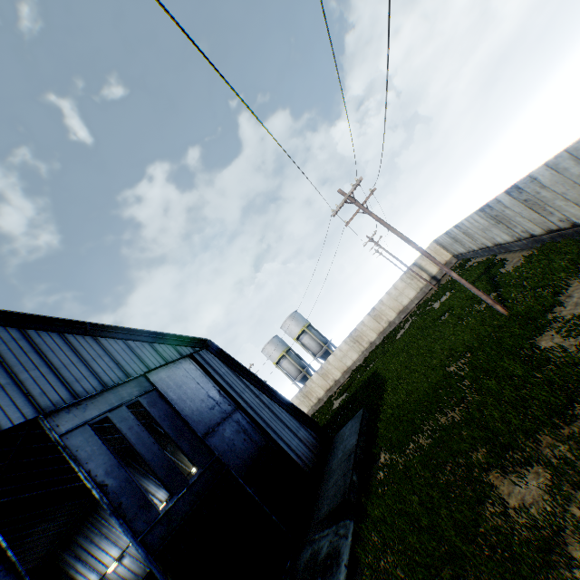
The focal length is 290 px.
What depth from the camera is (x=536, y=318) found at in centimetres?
1075

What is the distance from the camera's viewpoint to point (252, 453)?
15.2 metres

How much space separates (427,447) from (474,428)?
209cm

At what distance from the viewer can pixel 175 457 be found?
2283 centimetres

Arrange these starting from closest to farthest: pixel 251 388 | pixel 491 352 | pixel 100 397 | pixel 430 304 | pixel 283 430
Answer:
pixel 491 352, pixel 100 397, pixel 283 430, pixel 251 388, pixel 430 304

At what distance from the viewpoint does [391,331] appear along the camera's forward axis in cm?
3638

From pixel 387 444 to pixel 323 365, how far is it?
2740 cm

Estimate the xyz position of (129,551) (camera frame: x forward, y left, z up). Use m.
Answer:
(25.72, 14.27, -23.19)

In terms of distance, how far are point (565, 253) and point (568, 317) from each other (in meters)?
4.81

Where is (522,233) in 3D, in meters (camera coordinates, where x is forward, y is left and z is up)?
(15.88, -12.72, 3.10)

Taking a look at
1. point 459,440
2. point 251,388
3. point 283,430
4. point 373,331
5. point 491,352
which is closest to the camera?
point 459,440

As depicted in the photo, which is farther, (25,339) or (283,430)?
(283,430)

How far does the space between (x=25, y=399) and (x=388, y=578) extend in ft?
43.3

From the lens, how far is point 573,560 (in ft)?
15.9

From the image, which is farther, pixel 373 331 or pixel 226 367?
pixel 373 331

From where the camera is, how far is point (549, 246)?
13.3 m

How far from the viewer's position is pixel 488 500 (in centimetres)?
703

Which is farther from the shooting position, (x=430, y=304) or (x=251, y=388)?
(x=430, y=304)

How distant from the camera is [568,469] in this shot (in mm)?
5922

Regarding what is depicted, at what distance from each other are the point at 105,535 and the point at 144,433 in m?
23.1

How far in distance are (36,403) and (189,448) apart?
6111mm

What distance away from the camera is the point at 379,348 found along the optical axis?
33.3m

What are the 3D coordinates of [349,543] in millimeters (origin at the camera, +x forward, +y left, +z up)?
(10273, -2103, -8973)
